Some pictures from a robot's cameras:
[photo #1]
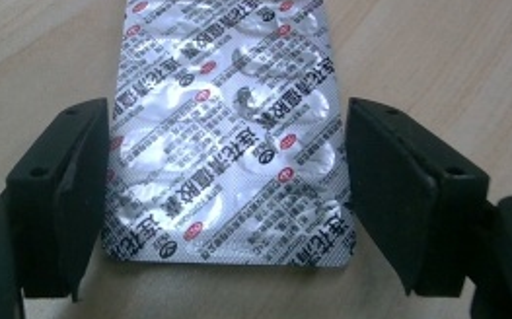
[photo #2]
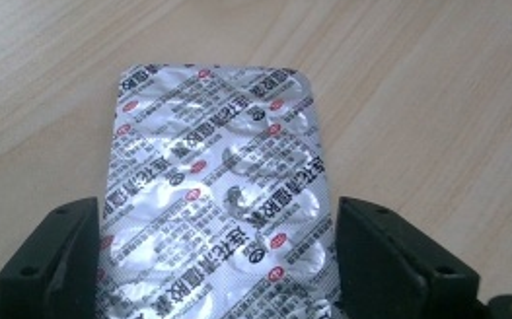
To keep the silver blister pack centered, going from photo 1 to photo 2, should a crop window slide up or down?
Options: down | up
down
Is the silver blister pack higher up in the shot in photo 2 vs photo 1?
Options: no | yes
no
